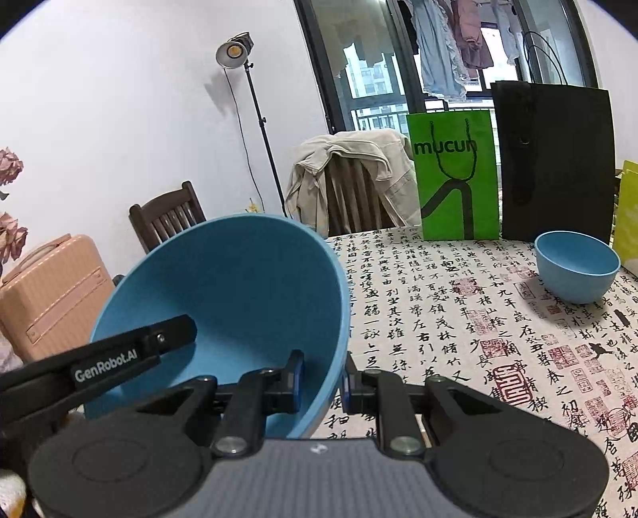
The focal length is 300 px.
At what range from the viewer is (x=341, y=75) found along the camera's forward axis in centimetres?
174.9

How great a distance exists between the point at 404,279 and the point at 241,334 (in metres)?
0.38

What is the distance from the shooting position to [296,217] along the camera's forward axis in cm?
138.2

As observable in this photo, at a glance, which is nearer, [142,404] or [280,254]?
[142,404]

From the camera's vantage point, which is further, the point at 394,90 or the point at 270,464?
the point at 394,90

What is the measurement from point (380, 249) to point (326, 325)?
1.761 ft

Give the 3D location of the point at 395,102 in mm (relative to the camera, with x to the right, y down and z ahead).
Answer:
(557, -1360, 1819)

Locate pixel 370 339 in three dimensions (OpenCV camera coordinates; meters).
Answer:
(0.070, 0.071, 0.399)

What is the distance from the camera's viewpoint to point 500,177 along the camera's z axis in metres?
0.51

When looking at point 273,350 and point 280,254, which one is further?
point 273,350

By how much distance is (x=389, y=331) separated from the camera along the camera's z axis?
1.323 feet

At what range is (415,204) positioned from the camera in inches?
48.98

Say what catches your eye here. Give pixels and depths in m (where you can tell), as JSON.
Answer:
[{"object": "pink suitcase", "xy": [52, 295]}, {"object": "smaller blue bowl", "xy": [576, 267]}, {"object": "green bag", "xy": [455, 175], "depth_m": 0.533}]

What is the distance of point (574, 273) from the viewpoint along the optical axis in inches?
11.12

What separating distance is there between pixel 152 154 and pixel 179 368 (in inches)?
48.58

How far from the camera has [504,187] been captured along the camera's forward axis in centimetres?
50.3

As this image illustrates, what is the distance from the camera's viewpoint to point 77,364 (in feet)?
0.27

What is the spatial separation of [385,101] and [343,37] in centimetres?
60.5
